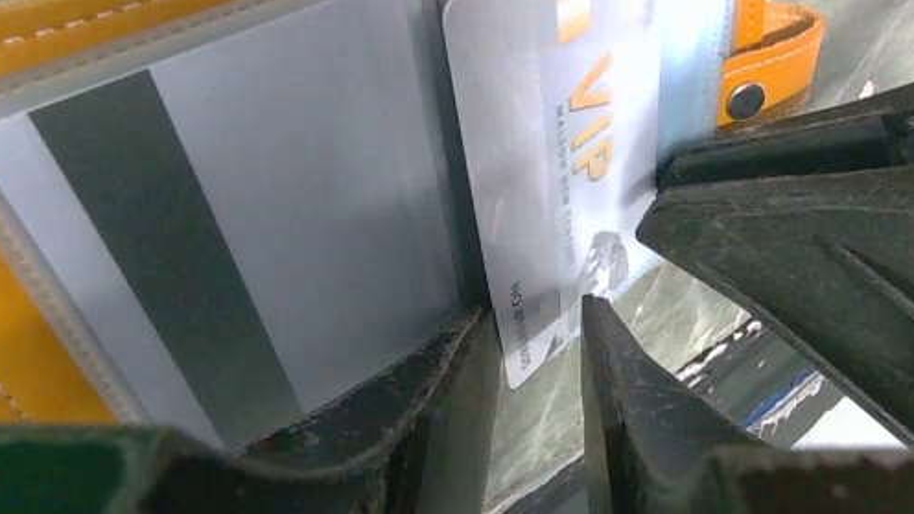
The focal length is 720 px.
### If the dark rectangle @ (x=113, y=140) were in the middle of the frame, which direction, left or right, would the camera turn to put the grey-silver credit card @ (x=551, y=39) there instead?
right

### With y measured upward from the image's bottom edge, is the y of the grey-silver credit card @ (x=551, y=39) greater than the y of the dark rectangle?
yes

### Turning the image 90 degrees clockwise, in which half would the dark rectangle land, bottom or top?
top

